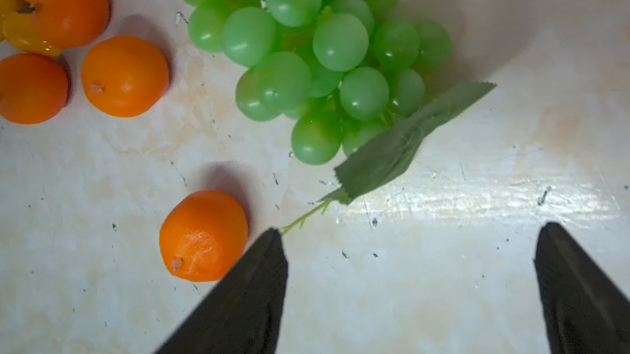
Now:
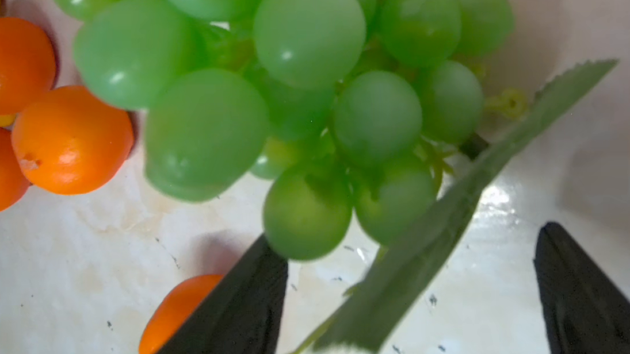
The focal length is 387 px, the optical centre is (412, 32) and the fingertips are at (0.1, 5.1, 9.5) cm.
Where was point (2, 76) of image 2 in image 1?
[71, 19]
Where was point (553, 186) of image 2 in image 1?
[460, 154]
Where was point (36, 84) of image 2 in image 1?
[94, 29]
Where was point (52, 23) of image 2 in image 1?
out of view
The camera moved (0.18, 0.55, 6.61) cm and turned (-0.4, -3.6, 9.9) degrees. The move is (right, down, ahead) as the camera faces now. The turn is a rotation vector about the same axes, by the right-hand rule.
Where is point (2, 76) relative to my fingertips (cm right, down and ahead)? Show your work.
Match in image 1: (71, 19)
Lens distortion: small
Without the rotation = (71, 19) rotated by (0.4, 3.6, -9.9) degrees = (114, 71)
Parallax in x = 114 - 2 = 112 px
Pixels from centre = 114 - 412 = -298 px
Depth = (focal length * move right - pixels from centre * move ahead) / parallax = (387 * 0.18 - (-298) * 6.61) / 112 = (69.66 - (-1969.78)) / 112 = 2039.44 / 112 = 18.2 cm
Right of the camera = (x - centre x) * depth / focal length = (2 - 412) * 18.2 / 387 = -19.3 cm
Down from the camera = (y - centre y) * depth / focal length = (76 - 32) * 18.2 / 387 = 2.1 cm
From the fingertips = (right, down, depth) - fingertips = (-19.3, 2.1, 18.2) - (0.1, 5.1, 9.5) = (-19.4, -3.0, 8.7) cm
If I closed now, would that point be between the fingertips? no
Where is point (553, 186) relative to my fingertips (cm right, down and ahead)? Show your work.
Match in image 1: (460, 154)
Lens distortion: small
Without the rotation = (460, 154) rotated by (0.4, 3.6, -9.9) degrees = (505, 140)
Parallax in x = 505 - 553 = -48 px
Pixels from centre = 505 - 412 = 93 px
Depth = (focal length * move right - pixels from centre * move ahead) / parallax = (387 * 0.18 - 93 * 6.61) / (-48) = (69.66 - 614.73) / (-48) = -545.07 / (-48) = 11.4 cm
Right of the camera ≈ 4.1 cm
Down from the camera ≈ 4.3 cm
From the fingertips = (right, down, depth) - fingertips = (4.1, 4.3, 11.4) - (0.1, 5.1, 9.5) = (4.0, -0.8, 1.9) cm
If I closed now, would that point be between the fingertips? no
